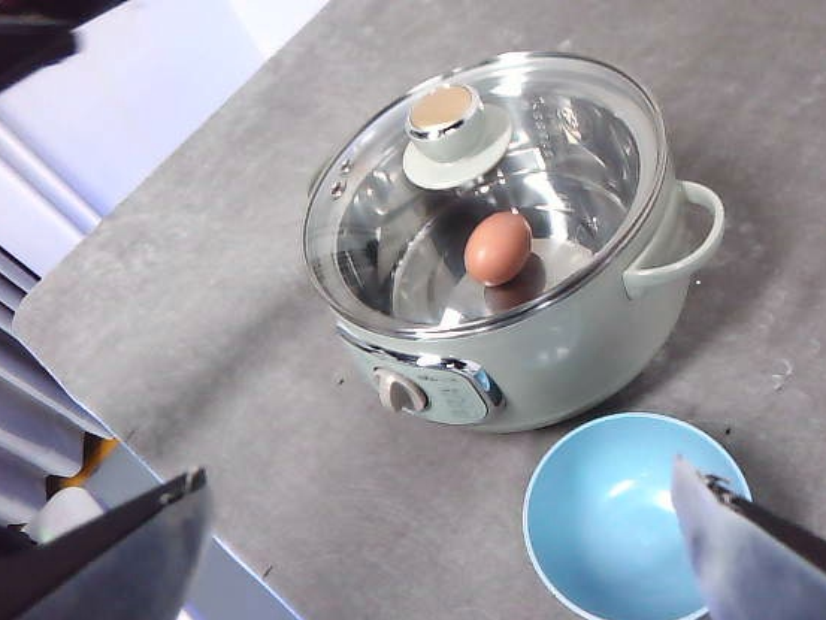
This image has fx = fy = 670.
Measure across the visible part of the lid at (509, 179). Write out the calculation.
Actual span ≈ 23.6 cm
Opposite edges: (313, 282), (654, 105)
Span in the image = sqrt((654 - 313)^2 + (282 - 105)^2) = 384 px
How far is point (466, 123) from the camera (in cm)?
37.9
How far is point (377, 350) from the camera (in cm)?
40.9
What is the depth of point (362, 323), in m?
0.41
